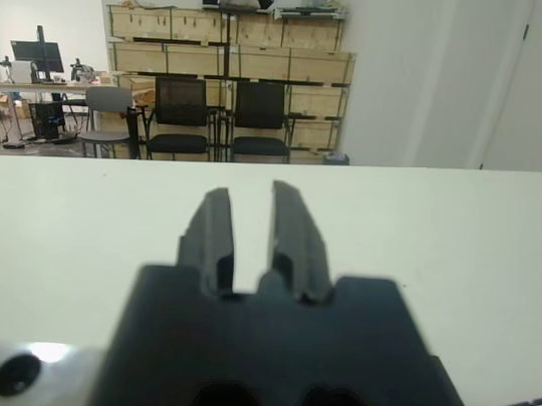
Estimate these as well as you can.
[request] Looking at this photo, what's the depth of the surface at <315, 192>? Round it.
[reply] About 51cm.
[request] Check: the surface at <438, 349> nearer than 40cm to camera?
[reply] Yes.
[request] ok so the surface at <275, 75> and the surface at <539, 14>, which one is further away from the camera in this shot
[reply] The surface at <275, 75>.
[request] i need the depth for the surface at <438, 77>
Round it.
[reply] About 202cm.
[request] How far is the surface at <115, 68> from me, looking through this camera? Round it.
[reply] About 283cm.
[request] How far away from the viewer does the surface at <33, 114> sit? Round it.
[reply] About 342cm.
[request] Roughly how far is the surface at <438, 349> from the surface at <33, 114> in the actual scene? Round it.
[reply] About 454cm.
